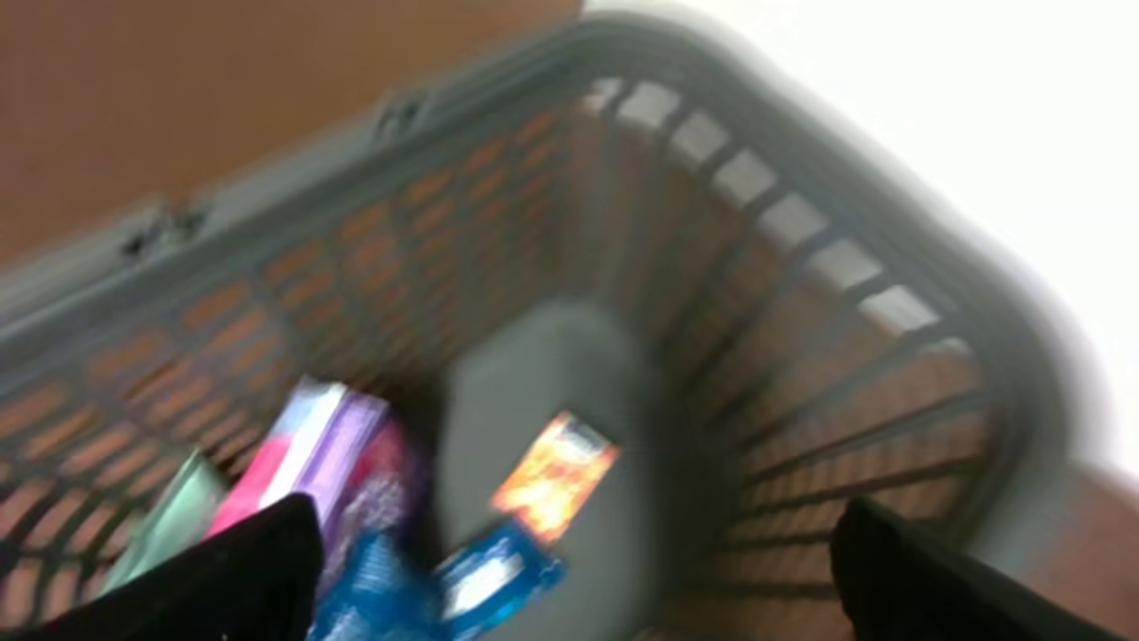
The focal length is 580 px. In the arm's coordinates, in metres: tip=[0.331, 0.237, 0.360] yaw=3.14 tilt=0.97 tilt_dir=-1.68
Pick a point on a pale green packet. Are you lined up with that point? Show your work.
Pale green packet: pixel (171, 527)
Where the gripper would land if lowered straight down: (491, 608)
Gap right in the picture ~ -0.167 m
Gap up in the picture ~ 0.031 m
Picture right, in the arm's axes = (cos(yaw), sin(yaw)) = (cos(3.14), sin(3.14)) = (-1.000, 0.002)
Picture up, in the arm's axes = (-sin(yaw), cos(yaw)) = (-0.002, -1.000)
Move = gap right * picture right + gap up * picture up = -0.167 * (-1.000, 0.002) + 0.031 * (-0.002, -1.000) = (0.167, -0.031) m
New position = tip + move = (0.331, 0.237) + (0.167, -0.031) = (0.498, 0.206) m
Length of the move = sqrt(0.167**2 + (-0.031)**2) = 0.170 m
Lined up (within 0.02 m)? 0.170 >= 0.02, so no
